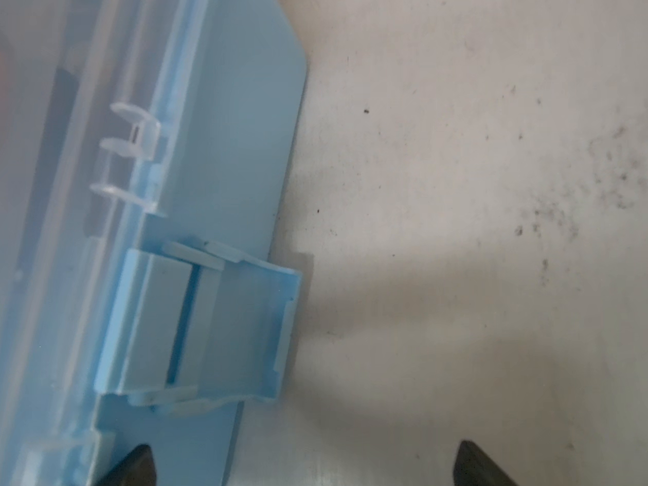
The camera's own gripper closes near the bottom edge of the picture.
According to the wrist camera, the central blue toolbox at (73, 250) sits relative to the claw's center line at 0.056 m up.
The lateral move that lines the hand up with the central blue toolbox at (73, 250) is 0.051 m left.
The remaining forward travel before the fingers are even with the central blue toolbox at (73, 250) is 0.010 m.
